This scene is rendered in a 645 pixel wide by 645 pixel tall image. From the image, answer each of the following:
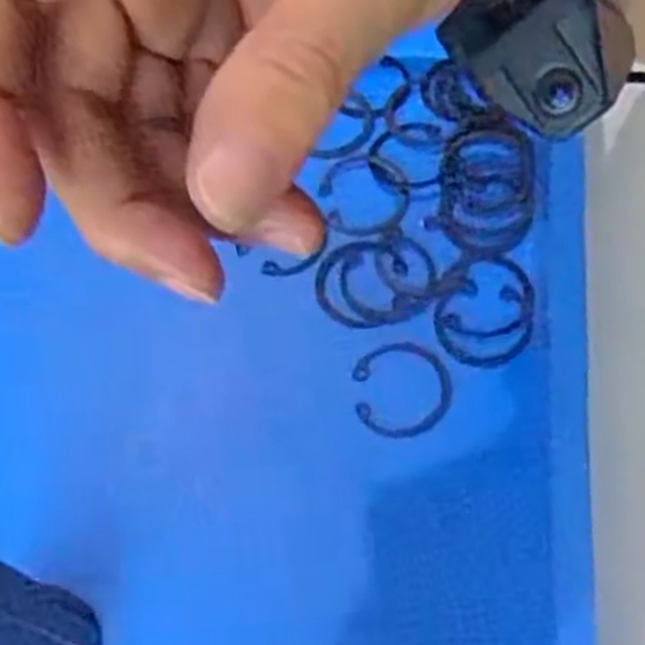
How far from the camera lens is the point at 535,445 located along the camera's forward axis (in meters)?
0.338

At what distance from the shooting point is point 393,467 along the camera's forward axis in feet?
1.115

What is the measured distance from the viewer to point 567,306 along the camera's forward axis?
0.360 meters

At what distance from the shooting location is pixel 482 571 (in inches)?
12.91

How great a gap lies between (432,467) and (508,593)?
51 mm

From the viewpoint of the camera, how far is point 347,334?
0.362 meters

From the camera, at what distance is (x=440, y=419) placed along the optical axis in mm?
345

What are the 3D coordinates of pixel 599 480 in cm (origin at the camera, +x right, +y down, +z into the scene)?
(9.6, 5.5, 32.3)

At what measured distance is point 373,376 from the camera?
35.3cm

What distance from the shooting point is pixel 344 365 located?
1.166 ft

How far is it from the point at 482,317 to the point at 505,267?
24 millimetres

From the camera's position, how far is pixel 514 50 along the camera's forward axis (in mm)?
226

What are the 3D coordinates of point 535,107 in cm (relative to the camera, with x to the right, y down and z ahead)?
(5.1, -5.0, 22.8)

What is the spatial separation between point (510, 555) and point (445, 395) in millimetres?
61

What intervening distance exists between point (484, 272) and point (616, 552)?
4.62 inches

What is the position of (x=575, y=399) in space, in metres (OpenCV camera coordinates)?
(0.092, 0.028, 0.342)
